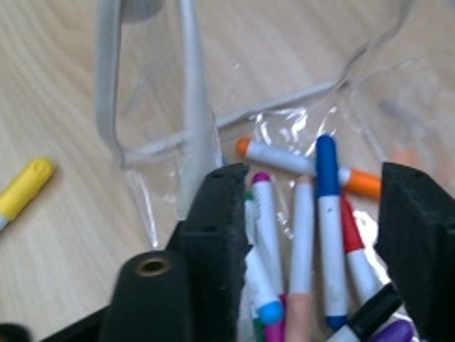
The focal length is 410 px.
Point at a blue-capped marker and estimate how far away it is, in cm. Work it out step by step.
Position in the image: (327, 184)
Edges: (324, 135), (338, 327)
Size in the image = √((338 - 324)² + (327 - 135)²) = 193 px
Actual size ≈ 13.3 cm
Distance from the camera = focal length · actual size / size in the image = 410 · 13.3 / 193 = 28.3 cm
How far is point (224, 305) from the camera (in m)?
0.07
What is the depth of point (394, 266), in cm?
9.2
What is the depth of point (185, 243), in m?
0.07
